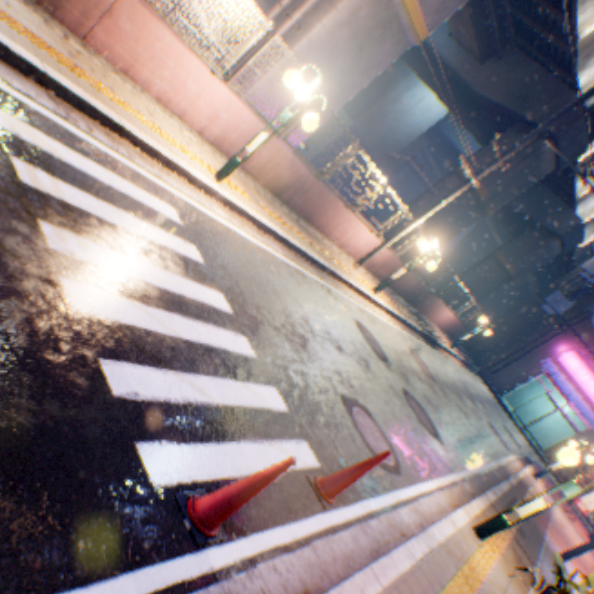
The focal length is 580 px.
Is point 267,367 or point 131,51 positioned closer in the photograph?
point 267,367

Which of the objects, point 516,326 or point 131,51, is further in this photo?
point 516,326

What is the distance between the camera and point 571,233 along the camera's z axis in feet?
123

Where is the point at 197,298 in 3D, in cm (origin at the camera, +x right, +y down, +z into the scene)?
(-119, 3, 670)

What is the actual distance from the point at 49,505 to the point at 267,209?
1075 centimetres

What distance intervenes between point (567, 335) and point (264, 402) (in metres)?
38.1

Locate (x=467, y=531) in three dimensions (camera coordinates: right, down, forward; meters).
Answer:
(2.62, 3.75, 9.61)

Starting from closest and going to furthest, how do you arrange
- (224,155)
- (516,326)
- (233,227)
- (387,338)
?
(233,227) → (224,155) → (387,338) → (516,326)

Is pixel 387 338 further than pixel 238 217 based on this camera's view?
Yes

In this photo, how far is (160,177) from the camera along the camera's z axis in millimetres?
8583

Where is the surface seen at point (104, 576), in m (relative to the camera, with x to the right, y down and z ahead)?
(-1.04, 1.51, 2.89)

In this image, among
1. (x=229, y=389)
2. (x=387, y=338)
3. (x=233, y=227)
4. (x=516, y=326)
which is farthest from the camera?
(x=516, y=326)

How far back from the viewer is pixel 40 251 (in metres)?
4.43

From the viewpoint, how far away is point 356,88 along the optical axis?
16.1 meters

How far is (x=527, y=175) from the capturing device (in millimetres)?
26845

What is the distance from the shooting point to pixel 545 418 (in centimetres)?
4297

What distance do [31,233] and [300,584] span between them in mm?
3579

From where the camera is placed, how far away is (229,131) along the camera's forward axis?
39.9 ft

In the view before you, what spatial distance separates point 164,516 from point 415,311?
2572 cm

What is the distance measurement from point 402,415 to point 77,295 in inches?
355

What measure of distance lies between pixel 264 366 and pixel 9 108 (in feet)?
13.3

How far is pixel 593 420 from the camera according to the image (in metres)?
38.7

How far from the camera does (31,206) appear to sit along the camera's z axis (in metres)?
4.78
